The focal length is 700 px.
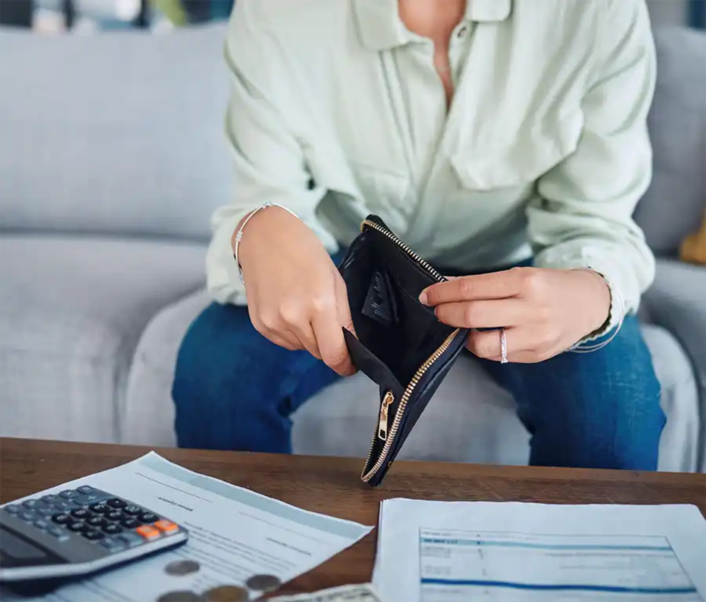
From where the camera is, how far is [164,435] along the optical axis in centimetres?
88

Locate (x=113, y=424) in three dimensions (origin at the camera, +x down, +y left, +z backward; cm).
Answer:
(16, 32, -93)

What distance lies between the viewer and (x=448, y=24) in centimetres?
84

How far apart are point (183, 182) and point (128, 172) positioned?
11cm

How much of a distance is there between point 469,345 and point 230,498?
220mm

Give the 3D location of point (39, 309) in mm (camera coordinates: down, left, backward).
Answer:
(11, 424, -949)

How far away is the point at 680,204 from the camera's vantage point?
1.27m

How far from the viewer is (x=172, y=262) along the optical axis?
1193 millimetres

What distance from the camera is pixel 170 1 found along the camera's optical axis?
85.3 inches

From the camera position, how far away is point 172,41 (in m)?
1.44

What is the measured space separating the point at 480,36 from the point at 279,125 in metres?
0.25

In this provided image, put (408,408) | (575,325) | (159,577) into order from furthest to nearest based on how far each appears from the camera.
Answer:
(575,325), (408,408), (159,577)

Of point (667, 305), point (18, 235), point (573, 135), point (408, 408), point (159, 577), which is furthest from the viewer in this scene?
point (18, 235)

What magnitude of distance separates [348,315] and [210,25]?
3.73ft

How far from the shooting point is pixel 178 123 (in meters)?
1.38

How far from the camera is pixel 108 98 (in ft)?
4.55

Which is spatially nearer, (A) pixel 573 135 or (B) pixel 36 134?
(A) pixel 573 135

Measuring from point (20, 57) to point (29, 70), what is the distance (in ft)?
0.13

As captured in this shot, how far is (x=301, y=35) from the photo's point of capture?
82cm

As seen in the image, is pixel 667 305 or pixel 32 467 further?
pixel 667 305

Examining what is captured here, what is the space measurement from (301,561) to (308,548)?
0.01 metres

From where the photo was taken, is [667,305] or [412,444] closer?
[412,444]

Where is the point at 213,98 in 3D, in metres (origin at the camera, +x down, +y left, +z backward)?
(-0.40, 0.28, -1.39)
